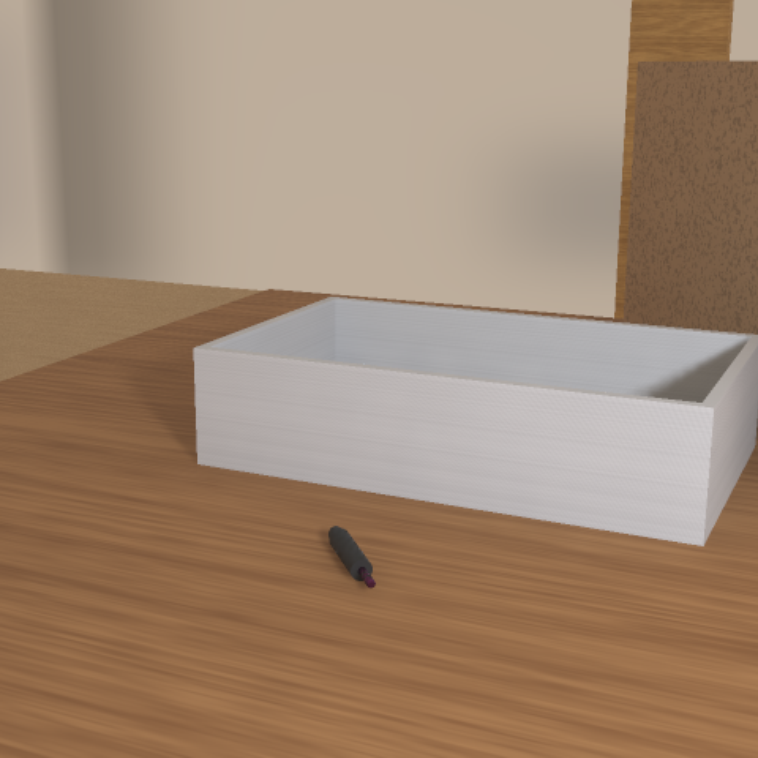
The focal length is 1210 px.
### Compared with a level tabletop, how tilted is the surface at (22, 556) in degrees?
0°

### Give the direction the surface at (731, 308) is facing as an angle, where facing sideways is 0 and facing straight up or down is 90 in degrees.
0°

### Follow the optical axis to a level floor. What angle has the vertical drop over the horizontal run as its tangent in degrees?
15°

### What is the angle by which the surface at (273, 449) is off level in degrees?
90°

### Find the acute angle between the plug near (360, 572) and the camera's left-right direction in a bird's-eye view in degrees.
73°

